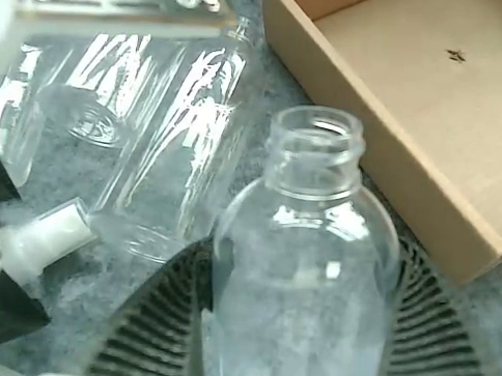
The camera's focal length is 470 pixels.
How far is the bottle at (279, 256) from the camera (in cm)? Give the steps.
Real size ≈ 4.4 cm
Edge pixels: (214, 256), (398, 256)
Size in pixels = 398 - 214 = 184 px
Distance = focal length × real size / size in pixels = 470 × 4.4 / 184 = 11.2 cm
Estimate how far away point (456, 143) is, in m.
0.22
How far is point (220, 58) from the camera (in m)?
0.24
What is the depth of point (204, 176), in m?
0.20
